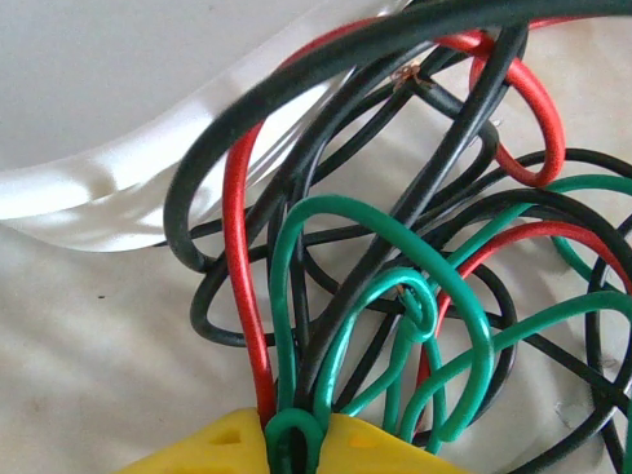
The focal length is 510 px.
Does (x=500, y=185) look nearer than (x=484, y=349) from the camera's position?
No

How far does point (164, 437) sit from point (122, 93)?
0.308 feet

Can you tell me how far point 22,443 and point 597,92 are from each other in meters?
0.181

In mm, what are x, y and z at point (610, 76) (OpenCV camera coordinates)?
(86, -47, 154)

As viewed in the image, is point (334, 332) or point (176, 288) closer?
point (334, 332)

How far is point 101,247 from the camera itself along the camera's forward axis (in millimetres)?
117

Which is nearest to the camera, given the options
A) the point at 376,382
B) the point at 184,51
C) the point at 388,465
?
the point at 388,465

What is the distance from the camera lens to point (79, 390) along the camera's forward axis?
12.0 cm

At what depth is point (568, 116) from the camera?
0.149 m

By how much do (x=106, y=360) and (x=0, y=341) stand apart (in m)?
0.028

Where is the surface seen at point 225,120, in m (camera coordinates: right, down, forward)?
(-0.011, -0.014, 0.063)

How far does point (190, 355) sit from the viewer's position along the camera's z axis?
0.124m

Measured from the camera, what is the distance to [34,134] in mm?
137

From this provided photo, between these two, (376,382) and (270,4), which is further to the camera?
(270,4)

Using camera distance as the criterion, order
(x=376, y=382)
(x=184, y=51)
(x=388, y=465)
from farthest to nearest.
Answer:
(x=184, y=51), (x=376, y=382), (x=388, y=465)

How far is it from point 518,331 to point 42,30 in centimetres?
15.1

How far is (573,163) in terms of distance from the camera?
144mm

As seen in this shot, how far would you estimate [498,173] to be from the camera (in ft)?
0.427

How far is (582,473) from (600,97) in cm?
10.3

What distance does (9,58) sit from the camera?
0.144m

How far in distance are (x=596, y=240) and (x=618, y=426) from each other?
0.049 m

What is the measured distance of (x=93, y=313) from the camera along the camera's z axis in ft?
0.413

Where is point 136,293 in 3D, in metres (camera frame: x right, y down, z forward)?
(-0.046, 0.015, 0.128)
